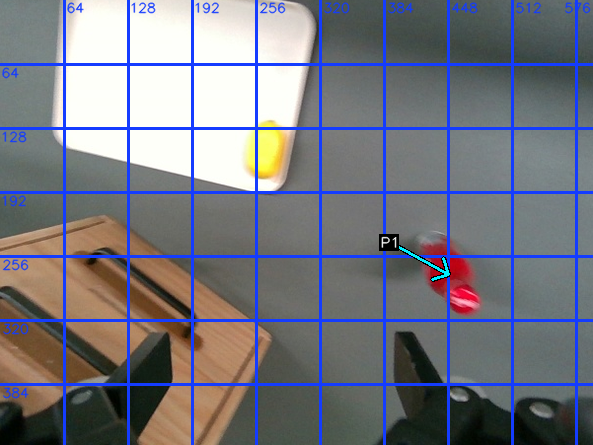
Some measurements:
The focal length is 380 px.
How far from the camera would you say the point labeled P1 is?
0.411 meters
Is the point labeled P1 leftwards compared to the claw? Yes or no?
no
